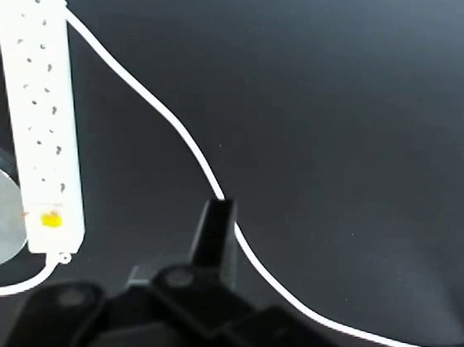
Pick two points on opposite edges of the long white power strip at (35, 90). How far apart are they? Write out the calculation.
Physical size ≈ 6.0 cm
Endpoints: (6, 94), (71, 87)
Size in pixels = √((71 - 6)² + (94 - 87)²) = 65 px
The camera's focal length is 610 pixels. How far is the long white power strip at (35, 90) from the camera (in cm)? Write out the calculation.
Distance = focal length × physical size / size in pixels = 610 × 6.0 / 65 = 56.3 cm
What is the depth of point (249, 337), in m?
0.092
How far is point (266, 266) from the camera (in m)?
0.711
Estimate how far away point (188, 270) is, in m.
0.118
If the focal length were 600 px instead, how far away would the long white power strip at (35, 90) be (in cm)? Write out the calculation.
Distance = focal length × physical size / size in pixels = 600 × 6.0 / 65 = 55.4 cm
